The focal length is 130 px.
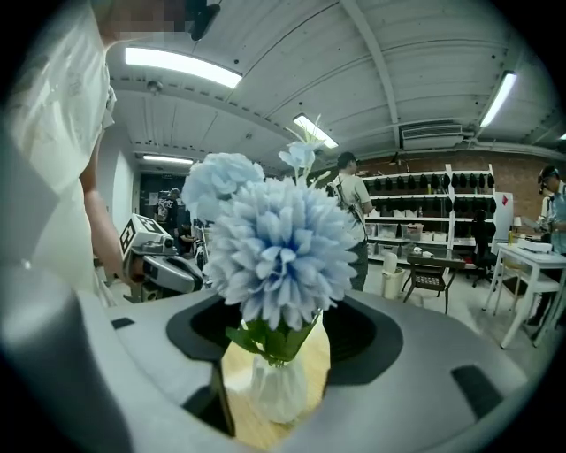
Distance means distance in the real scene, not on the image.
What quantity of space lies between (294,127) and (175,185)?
4448mm

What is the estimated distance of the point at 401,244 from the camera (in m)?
2.066

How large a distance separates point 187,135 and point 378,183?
4.234m

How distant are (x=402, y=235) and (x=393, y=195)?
807mm

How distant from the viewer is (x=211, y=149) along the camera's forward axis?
308.4cm

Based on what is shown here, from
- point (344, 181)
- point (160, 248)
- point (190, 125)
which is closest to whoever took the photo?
point (160, 248)

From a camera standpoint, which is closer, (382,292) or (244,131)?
(382,292)

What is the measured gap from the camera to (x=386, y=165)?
2.445 metres

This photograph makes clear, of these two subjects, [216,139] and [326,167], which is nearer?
[216,139]

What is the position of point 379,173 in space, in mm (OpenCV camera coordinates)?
(2101, -1032, 2371)

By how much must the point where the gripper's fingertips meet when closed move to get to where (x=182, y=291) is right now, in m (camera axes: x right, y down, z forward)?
(-0.131, 0.044, 0.044)

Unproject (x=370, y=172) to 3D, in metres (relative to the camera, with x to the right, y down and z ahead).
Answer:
(1.973, -1.113, 2.536)

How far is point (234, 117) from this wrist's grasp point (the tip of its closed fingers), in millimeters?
2562

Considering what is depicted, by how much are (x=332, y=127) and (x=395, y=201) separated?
76.97 inches

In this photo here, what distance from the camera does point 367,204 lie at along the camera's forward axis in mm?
1111

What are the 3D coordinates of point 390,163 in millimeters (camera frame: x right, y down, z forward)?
(2400, -1297, 2303)

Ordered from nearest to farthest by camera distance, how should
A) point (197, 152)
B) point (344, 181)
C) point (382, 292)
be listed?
point (344, 181) < point (382, 292) < point (197, 152)

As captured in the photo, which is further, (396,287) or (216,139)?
(216,139)

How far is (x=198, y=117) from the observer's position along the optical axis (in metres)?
1.807

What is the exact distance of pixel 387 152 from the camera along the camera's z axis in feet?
8.214

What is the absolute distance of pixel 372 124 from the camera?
6.520 ft

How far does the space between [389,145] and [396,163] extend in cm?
72.1

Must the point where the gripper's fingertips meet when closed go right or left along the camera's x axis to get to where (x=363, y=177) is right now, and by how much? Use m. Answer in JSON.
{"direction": "right", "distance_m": 1.809}

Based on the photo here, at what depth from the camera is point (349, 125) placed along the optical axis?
2.163 metres

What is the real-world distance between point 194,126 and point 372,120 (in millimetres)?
3469

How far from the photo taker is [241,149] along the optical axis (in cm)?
332.3

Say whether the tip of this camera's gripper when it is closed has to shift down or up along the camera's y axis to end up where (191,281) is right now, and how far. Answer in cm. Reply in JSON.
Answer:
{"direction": "down", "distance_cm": 3.0}
